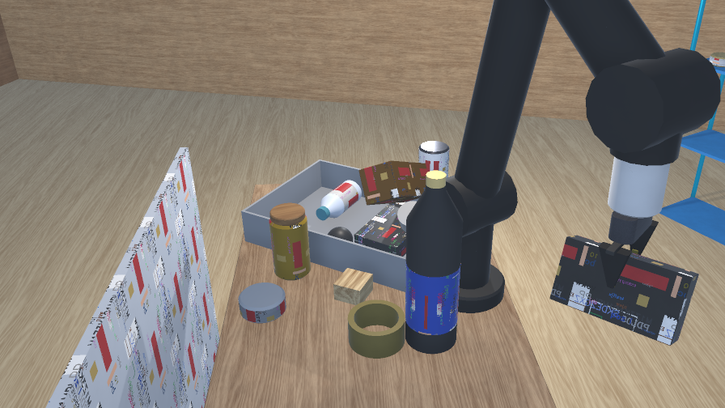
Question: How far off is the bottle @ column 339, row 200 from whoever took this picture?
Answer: Approx. 145.4 centimeters.

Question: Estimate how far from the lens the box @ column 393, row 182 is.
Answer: Approx. 124.7 centimeters.

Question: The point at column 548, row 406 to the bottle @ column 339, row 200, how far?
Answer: Approx. 66.9 centimeters.

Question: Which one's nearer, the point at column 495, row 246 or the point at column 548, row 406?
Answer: The point at column 548, row 406.

